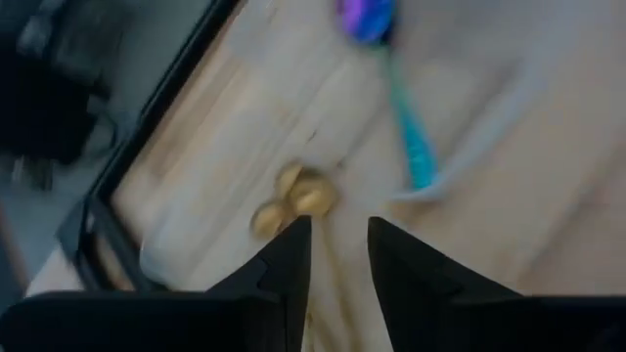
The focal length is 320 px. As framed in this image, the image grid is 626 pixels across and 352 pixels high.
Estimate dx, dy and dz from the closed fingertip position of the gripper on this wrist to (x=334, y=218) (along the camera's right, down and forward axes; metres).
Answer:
(0.005, 0.012, 0.145)

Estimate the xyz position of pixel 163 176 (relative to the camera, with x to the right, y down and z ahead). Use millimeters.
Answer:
(-170, -3, 354)

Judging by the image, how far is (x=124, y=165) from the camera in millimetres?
383

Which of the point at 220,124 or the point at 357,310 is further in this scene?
the point at 220,124

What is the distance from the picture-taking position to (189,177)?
1.103ft

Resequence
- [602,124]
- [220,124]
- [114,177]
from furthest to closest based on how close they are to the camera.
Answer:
1. [114,177]
2. [220,124]
3. [602,124]

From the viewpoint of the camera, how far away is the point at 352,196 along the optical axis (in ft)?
0.828

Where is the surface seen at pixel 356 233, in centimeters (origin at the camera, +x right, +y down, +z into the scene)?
(3.2, 4.1, 24.3)

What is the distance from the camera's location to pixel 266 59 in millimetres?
331

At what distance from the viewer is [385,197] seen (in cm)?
24.0

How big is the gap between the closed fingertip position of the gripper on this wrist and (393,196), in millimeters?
138

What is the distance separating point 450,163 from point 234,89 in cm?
23.2

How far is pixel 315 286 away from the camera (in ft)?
0.808

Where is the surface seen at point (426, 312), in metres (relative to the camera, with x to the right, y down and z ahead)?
(0.023, 0.027, 0.064)

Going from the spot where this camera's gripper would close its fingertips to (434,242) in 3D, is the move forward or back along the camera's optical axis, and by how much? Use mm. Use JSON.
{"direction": "forward", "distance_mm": 109}

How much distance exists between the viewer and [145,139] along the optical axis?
15.01 inches

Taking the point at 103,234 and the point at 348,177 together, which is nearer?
the point at 348,177

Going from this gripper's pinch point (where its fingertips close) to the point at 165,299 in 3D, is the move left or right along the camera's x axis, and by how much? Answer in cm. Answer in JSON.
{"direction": "left", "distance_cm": 2.7}

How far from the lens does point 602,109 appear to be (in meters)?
0.197

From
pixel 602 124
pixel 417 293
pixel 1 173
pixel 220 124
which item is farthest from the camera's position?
pixel 1 173

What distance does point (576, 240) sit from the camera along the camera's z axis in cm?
18.6

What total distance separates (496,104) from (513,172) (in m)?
0.051

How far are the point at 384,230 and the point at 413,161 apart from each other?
0.514ft

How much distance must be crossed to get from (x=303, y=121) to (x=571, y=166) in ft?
0.659

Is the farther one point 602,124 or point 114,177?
point 114,177

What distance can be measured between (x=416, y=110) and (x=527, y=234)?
0.378 ft

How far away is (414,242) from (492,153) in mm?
170
